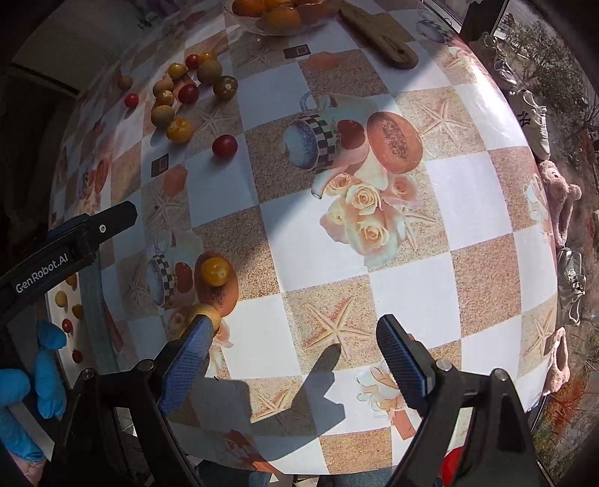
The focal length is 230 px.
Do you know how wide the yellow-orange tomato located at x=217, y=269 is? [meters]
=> Approximately 0.022 m.
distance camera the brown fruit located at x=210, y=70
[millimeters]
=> That's 159 mm.
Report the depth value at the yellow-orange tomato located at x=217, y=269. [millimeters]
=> It's about 157 mm away.
